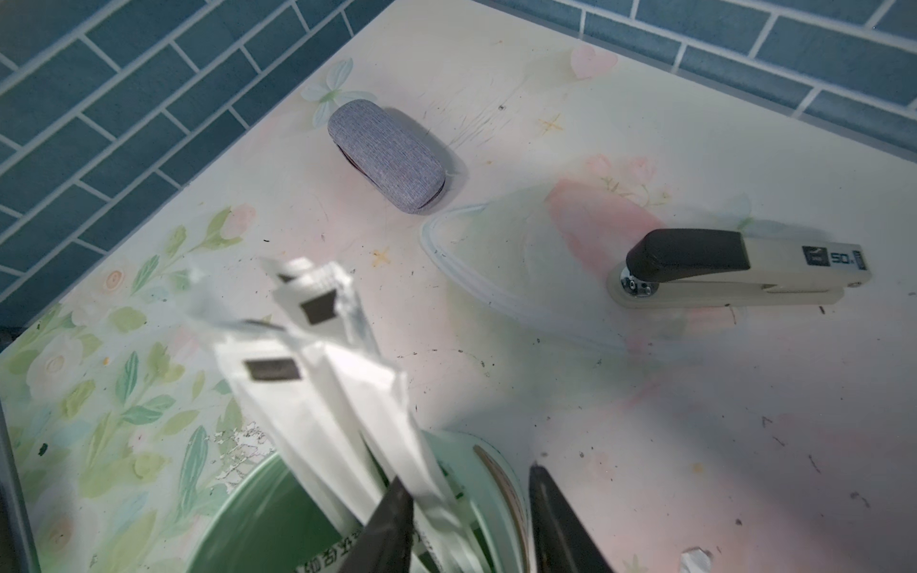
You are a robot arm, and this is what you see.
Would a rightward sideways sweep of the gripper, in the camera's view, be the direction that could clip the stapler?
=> yes
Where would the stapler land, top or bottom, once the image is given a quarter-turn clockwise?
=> bottom
